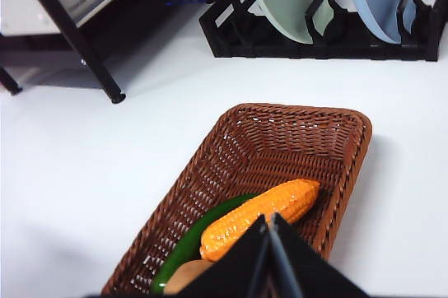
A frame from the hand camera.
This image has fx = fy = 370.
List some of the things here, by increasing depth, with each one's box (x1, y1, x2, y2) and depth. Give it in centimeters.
yellow corn cob: [200, 179, 320, 262]; 37.2 cm
green cucumber: [150, 193, 258, 295]; 37.3 cm
brown wicker basket: [102, 104, 372, 294]; 48.9 cm

